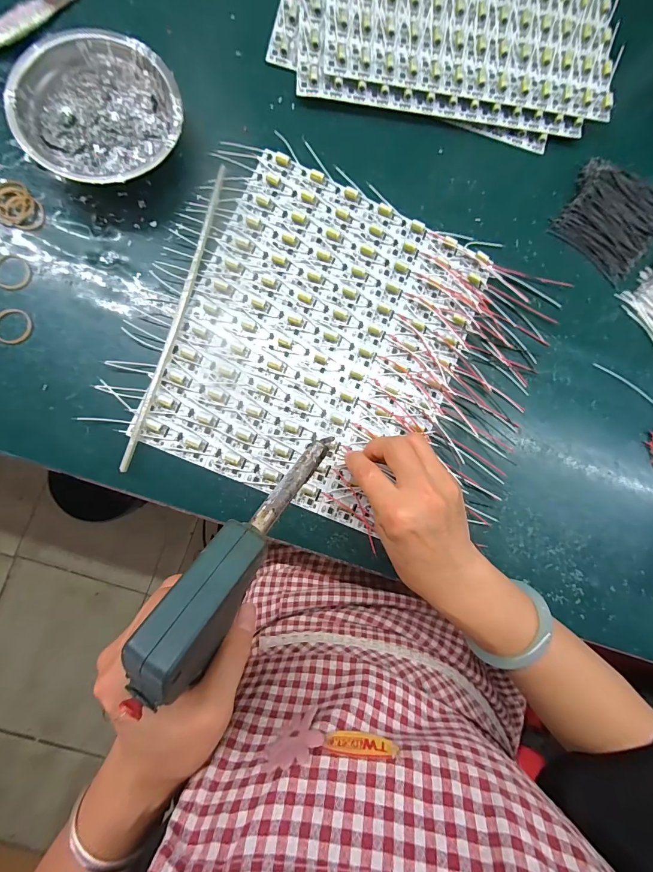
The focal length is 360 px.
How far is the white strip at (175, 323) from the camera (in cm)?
31.1
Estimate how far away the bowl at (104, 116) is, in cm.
30.3
